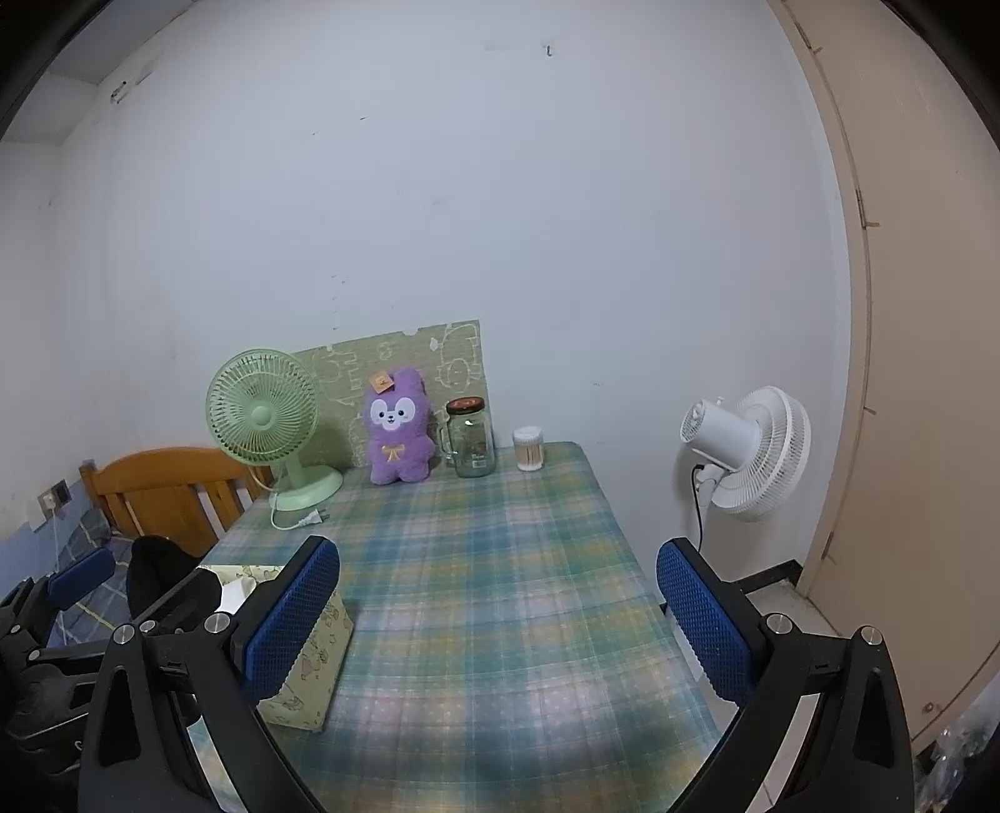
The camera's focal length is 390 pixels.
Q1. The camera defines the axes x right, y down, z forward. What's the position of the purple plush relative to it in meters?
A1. (-0.181, 0.035, 0.712)

